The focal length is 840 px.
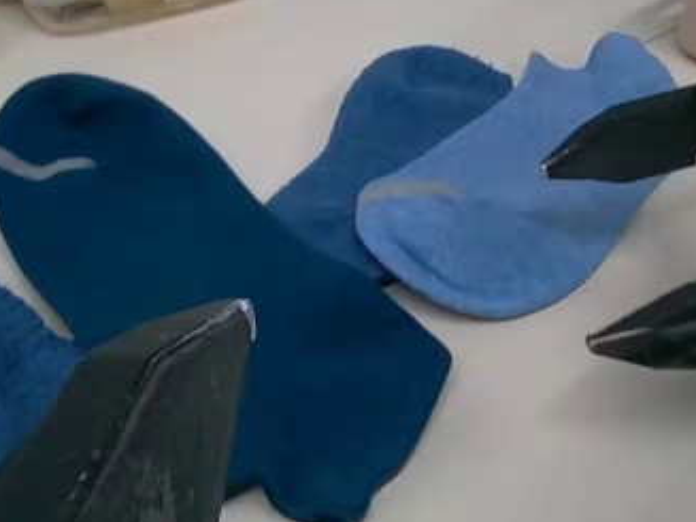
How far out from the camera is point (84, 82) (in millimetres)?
327

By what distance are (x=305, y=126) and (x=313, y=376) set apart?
145 mm

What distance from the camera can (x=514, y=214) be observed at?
11.43 inches

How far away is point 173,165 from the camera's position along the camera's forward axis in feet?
1.020

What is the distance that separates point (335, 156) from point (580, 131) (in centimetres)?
9.6

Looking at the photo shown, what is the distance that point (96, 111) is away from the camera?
327 millimetres

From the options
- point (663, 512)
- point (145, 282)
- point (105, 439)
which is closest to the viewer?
point (105, 439)

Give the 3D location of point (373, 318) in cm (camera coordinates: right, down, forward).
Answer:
(0.8, 1.7, 24.9)

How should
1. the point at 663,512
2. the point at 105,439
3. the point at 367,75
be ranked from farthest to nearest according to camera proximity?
1. the point at 367,75
2. the point at 663,512
3. the point at 105,439

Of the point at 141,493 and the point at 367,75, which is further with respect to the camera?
the point at 367,75

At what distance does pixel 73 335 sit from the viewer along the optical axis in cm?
24.9

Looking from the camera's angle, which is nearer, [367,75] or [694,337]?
[694,337]

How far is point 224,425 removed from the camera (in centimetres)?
9.4

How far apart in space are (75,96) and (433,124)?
136 mm

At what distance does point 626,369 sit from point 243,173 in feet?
0.516

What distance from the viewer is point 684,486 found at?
0.206 m

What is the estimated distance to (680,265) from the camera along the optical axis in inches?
10.92

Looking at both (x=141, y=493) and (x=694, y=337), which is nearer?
(x=141, y=493)

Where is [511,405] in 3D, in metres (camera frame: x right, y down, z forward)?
(0.046, 0.040, 0.232)

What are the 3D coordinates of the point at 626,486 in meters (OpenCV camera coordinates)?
(0.071, 0.058, 0.208)

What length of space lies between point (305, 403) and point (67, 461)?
0.164m

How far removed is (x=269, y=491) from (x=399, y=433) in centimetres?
3.6

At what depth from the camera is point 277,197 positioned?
0.300m
